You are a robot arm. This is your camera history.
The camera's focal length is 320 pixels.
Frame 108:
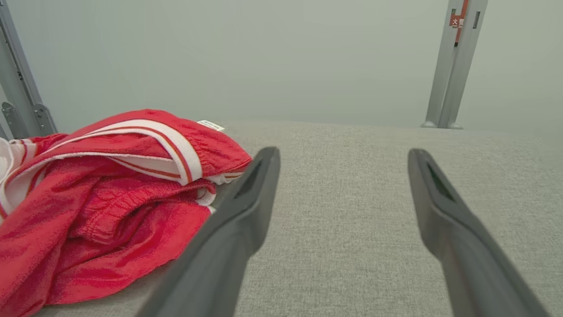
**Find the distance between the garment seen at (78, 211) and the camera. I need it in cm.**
24.4

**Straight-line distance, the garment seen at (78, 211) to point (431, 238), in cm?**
24.3

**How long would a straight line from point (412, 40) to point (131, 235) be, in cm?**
62.4

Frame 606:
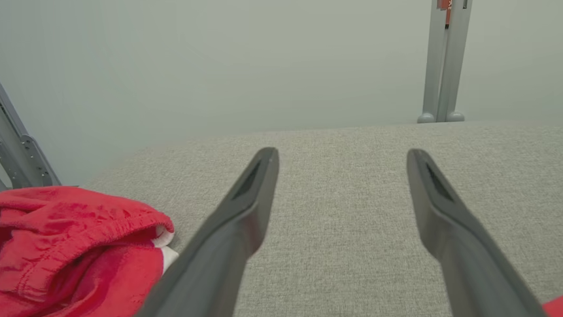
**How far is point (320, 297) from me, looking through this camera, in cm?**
21.6

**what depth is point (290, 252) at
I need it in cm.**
25.1

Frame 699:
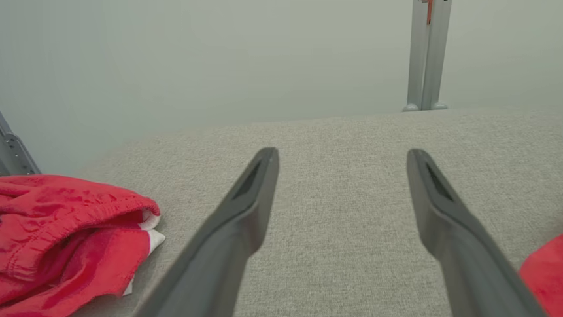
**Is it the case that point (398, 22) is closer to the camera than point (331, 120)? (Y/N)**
N

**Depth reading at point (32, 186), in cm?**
28.4

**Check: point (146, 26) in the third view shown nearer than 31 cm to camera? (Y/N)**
N

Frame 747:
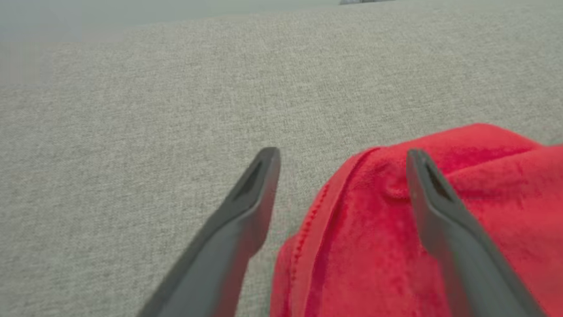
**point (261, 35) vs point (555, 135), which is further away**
point (261, 35)

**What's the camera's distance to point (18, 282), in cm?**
14.2

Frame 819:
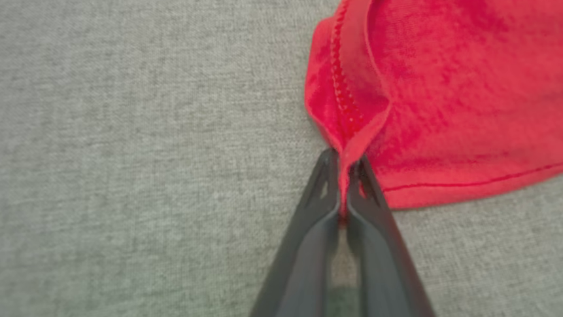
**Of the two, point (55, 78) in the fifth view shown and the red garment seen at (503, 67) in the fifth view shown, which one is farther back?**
point (55, 78) in the fifth view shown

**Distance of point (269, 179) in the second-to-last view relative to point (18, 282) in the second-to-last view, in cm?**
12.0

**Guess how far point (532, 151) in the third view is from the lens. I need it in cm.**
29.0

